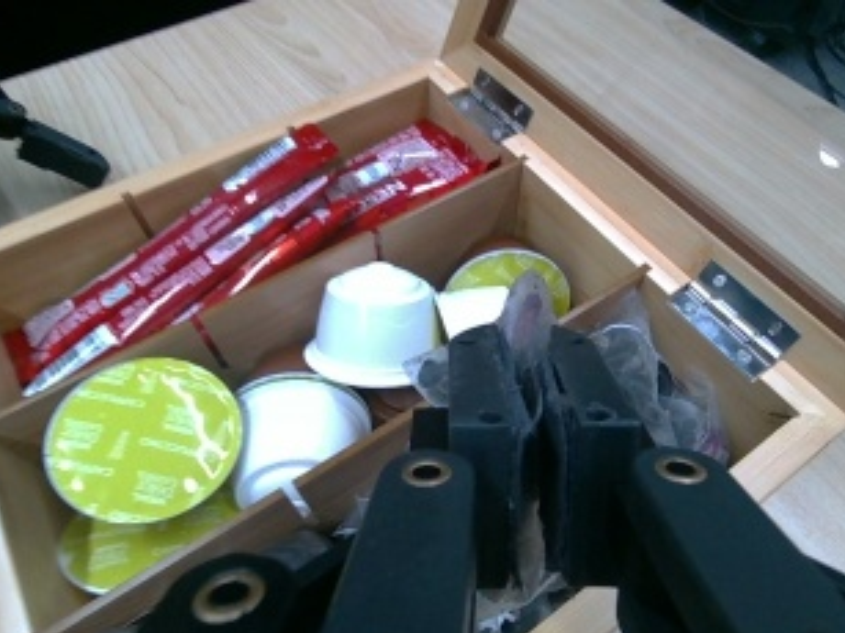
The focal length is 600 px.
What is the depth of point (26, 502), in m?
0.179
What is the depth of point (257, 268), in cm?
21.7
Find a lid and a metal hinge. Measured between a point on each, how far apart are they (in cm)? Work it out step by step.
Lid: at (772, 194), depth ≈ 20.7 cm
Metal hinge: at (739, 323), depth ≈ 19.9 cm
Gap across the image ≈ 4.7 cm
Depth gap = 20.7 - 19.9 = 0.8 cm
Total distance = √(gap across the image² + depth gap²) = √(4.7² + 0.8²) = 4.8 cm
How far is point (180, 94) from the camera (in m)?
0.377
